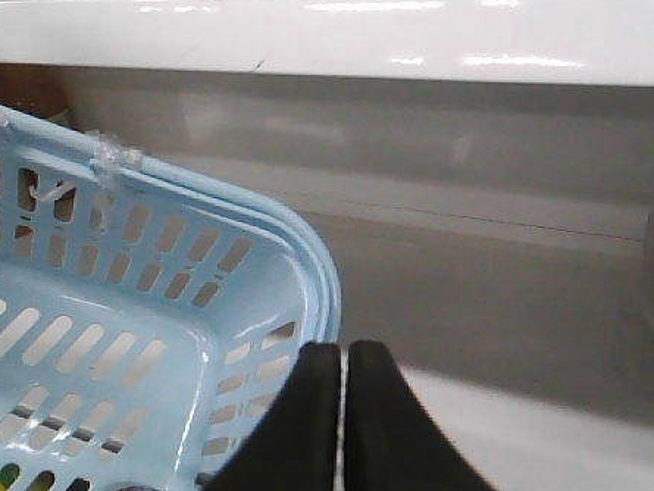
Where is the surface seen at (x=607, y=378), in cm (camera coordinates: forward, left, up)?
(49.0, -18.8, -8.9)

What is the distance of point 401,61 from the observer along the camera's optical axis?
247 mm

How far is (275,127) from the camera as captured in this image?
74.4 centimetres

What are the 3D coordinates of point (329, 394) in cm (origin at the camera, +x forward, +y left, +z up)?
(9.8, 0.0, -2.0)

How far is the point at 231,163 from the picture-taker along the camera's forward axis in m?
0.797

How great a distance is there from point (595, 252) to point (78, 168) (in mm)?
464

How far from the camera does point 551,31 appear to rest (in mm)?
219

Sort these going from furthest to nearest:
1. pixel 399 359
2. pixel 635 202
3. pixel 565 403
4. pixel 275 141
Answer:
pixel 275 141 > pixel 635 202 > pixel 399 359 > pixel 565 403

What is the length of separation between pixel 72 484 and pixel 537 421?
27.7 centimetres

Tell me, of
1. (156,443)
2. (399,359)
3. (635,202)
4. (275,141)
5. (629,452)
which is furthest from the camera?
(275,141)

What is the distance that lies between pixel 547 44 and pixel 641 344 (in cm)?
35.8

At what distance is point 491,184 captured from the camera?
2.136 feet

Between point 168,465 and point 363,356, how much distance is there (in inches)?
11.55

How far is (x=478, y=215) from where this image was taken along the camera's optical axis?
0.674 meters

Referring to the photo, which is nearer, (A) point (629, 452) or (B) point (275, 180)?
(A) point (629, 452)

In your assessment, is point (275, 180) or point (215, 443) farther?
point (275, 180)

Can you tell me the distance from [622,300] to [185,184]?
387 millimetres

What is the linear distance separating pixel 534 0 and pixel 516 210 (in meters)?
0.447

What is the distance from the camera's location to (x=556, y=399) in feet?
1.576

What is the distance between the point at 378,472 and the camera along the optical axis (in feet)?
0.263

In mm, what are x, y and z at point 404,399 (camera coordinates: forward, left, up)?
(97, -10, -20)

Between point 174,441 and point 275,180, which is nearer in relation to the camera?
point 174,441

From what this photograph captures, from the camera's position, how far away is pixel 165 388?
0.386 meters
